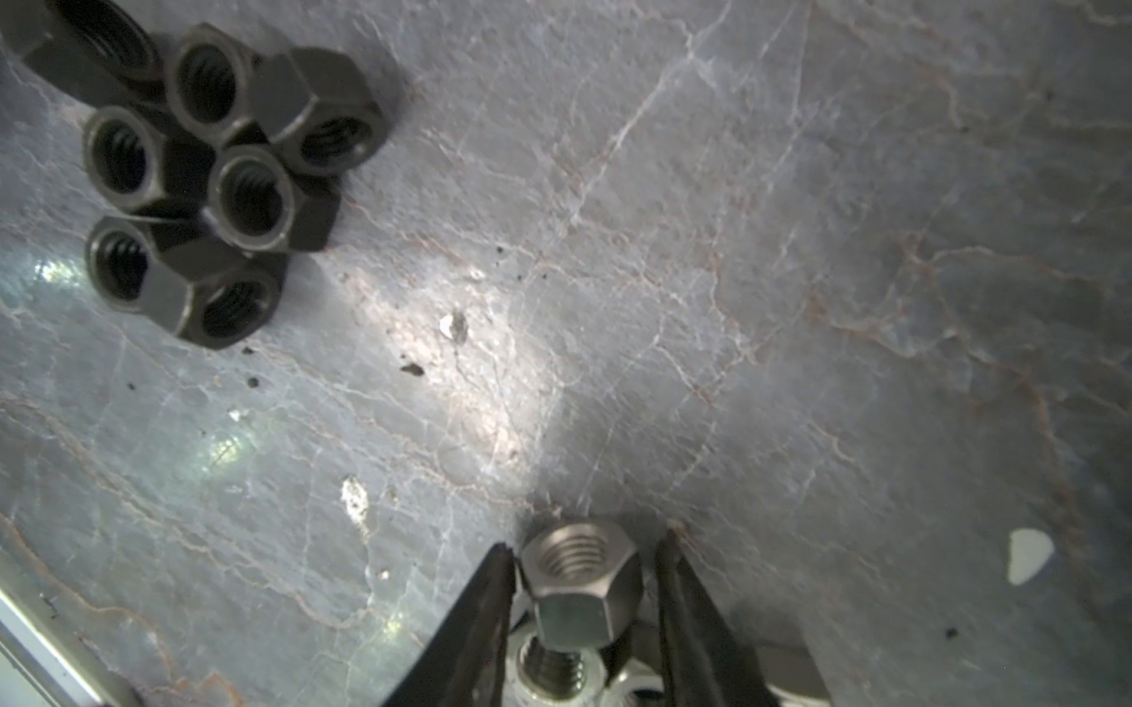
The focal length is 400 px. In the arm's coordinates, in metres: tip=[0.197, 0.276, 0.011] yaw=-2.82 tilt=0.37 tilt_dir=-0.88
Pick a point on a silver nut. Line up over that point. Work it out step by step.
Silver nut: at (548, 676)
Spot straight below the gripper: (576, 571)
Offset right in the image ≈ -0.005 m
Offset up in the image ≈ -0.022 m
Image right, in the arm's axes = (cos(yaw), sin(yaw)) = (cos(-2.82), sin(-2.82)) = (-0.949, -0.316)
Image up, in the arm's axes = (-sin(yaw), cos(yaw)) = (0.316, -0.949)
Move = offset right × image right + offset up × image up = -0.005 × (-0.949, -0.316) + (-0.022) × (0.316, -0.949) = (-0.002, 0.022) m
Goal = tip + move = (0.197, 0.276) + (-0.002, 0.022) = (0.195, 0.298) m
Length of the move = √((-0.002)² + 0.022²) = 0.022 m
Already lined up (within 0.02 m)? 0.022 ≥ 0.02, so no
